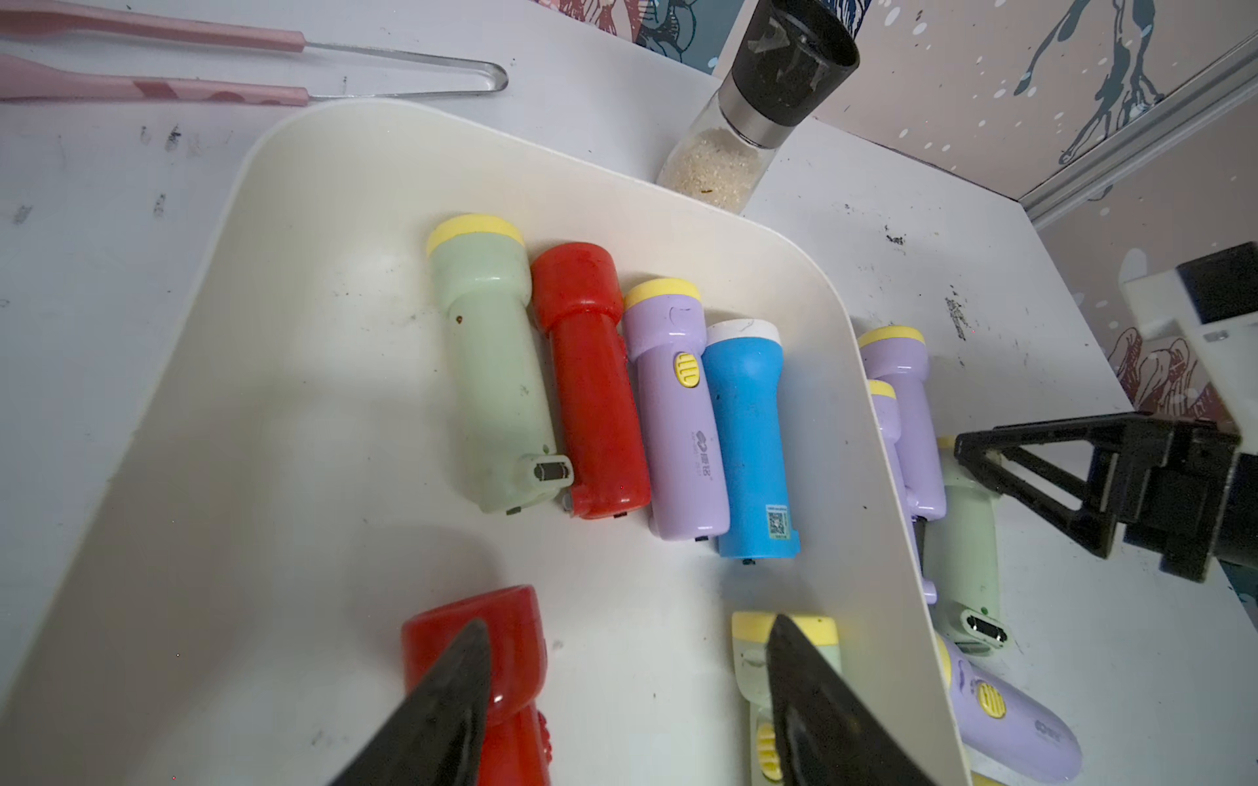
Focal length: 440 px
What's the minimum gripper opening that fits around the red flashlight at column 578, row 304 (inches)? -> Approximately 1.3 in.
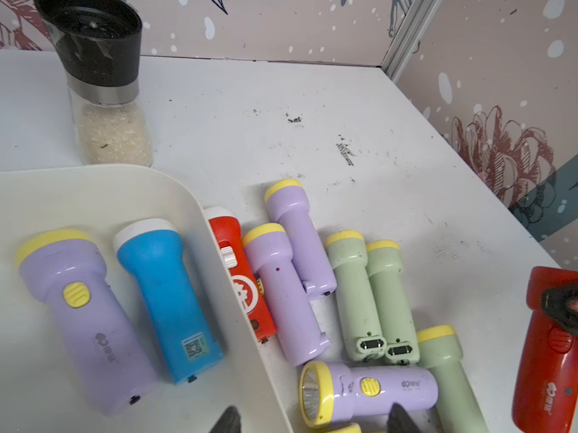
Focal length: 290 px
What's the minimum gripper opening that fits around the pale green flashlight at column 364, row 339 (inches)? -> Approximately 1.3 in.
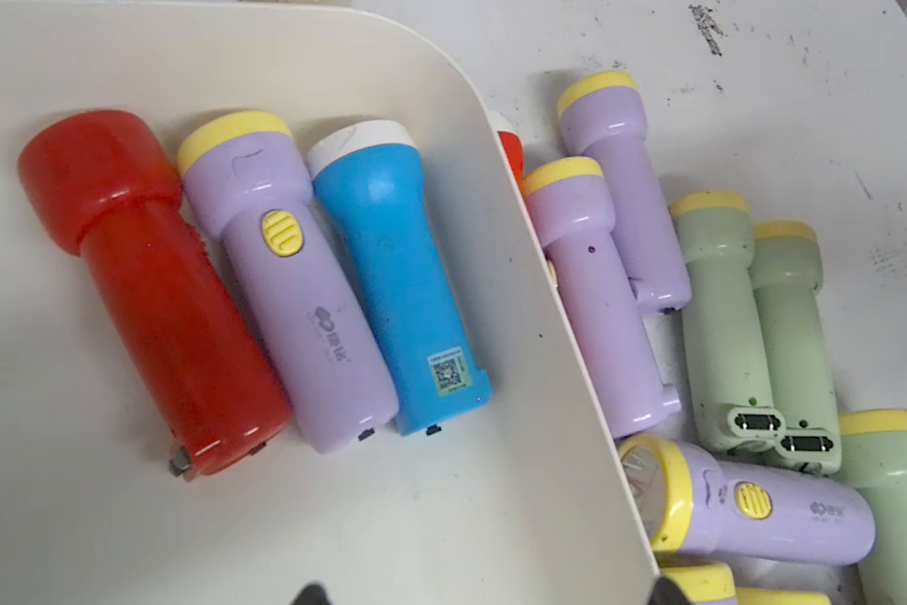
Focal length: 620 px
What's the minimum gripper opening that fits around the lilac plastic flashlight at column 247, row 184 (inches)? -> Approximately 1.3 in.
